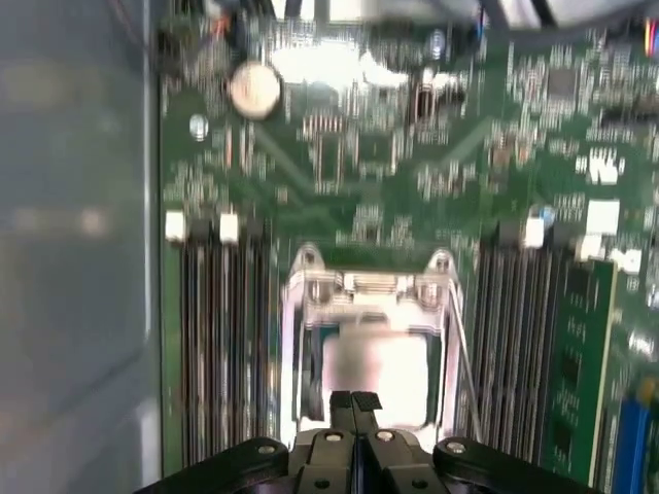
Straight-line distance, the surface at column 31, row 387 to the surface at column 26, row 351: 1.0cm.
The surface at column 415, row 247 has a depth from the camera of 17.2cm.
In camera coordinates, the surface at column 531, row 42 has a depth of 16.2cm.
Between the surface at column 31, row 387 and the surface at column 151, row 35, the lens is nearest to the surface at column 31, row 387.
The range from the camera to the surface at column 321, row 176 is 16.9cm.
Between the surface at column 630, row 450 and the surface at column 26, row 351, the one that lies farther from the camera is the surface at column 630, row 450.
